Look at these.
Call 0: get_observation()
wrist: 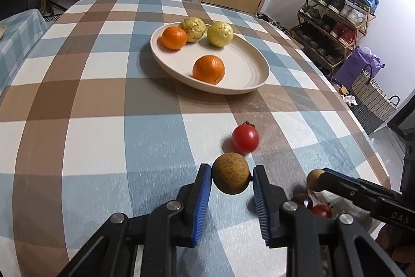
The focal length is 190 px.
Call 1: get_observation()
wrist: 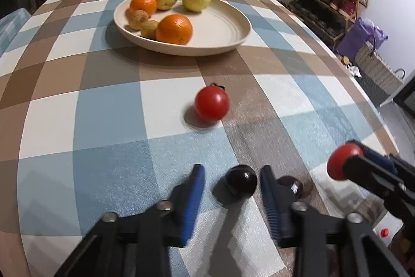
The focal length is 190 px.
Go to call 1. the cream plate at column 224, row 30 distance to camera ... 26.7 cm
